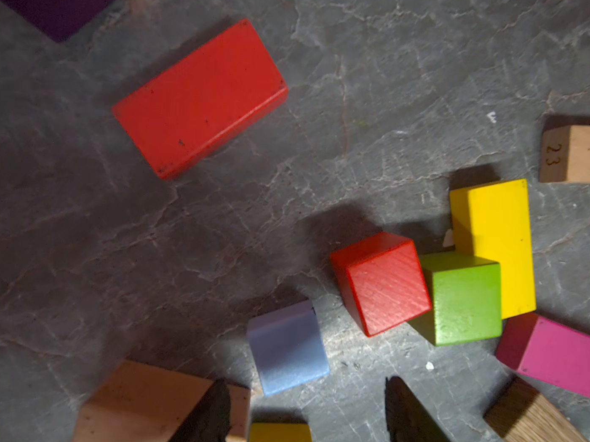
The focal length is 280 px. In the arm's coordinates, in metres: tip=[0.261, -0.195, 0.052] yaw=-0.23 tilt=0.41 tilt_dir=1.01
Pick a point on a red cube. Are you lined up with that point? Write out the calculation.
Red cube: pixel (383, 283)
Going straight down, the gripper lands at: (298, 351)
Gap right in the image ~ 0.032 m
Gap up in the image ~ 0.030 m
Image right, in the arm's axes = (cos(yaw), sin(yaw)) = (cos(-0.23), sin(-0.23)) = (0.974, -0.228)
Image up, in the arm's axes = (-sin(yaw), cos(yaw)) = (0.228, 0.974)
Move = gap right * image right + gap up * image up = 0.032 * (0.974, -0.228) + 0.030 * (0.228, 0.974) = (0.038, 0.022) m
Goal = tip + move = (0.261, -0.195) + (0.038, 0.022) = (0.299, -0.173) m
Length of the move = sqrt(0.038**2 + 0.022**2) = 0.044 m
Lined up (within 0.02 m)? 0.044 >= 0.02, so no
